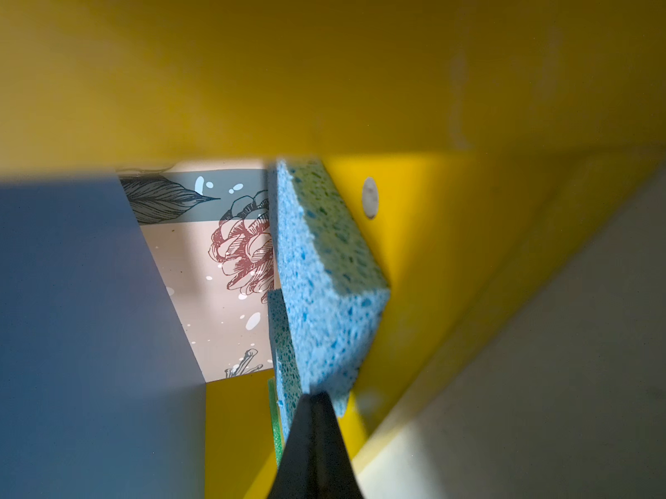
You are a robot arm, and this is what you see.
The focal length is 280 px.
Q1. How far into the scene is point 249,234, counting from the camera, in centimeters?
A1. About 48.3 centimeters.

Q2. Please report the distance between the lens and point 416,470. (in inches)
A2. About 3.6 inches.

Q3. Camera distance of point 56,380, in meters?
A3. About 0.124 meters.

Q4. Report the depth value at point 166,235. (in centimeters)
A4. About 44.4 centimeters.

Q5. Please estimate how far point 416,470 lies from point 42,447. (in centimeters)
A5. About 15.0 centimeters.

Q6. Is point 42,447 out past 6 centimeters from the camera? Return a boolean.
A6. True

